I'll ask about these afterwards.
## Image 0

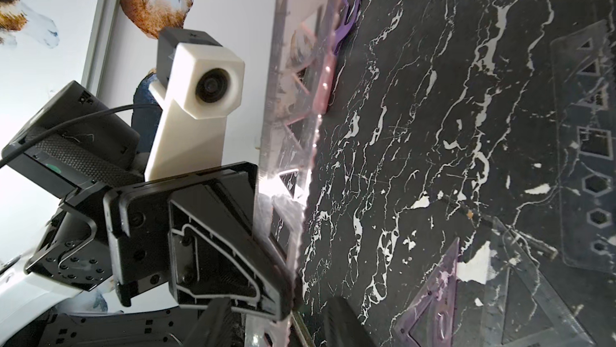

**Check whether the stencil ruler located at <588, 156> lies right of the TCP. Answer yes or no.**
yes

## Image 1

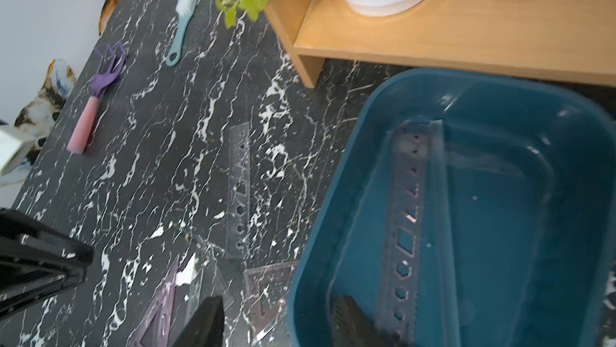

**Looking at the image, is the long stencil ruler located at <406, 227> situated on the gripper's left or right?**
right

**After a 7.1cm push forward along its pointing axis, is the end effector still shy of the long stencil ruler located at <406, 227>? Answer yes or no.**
yes

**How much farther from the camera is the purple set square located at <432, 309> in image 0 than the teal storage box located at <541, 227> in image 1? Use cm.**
4.3cm

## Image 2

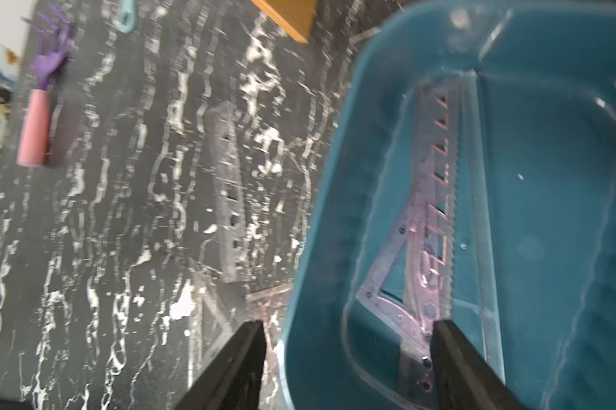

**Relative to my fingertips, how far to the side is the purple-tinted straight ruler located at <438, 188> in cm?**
right by 6.1cm

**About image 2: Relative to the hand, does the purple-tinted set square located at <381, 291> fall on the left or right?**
right

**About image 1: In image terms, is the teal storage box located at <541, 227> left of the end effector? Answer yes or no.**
no

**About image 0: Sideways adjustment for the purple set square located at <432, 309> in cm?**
right by 14.2cm

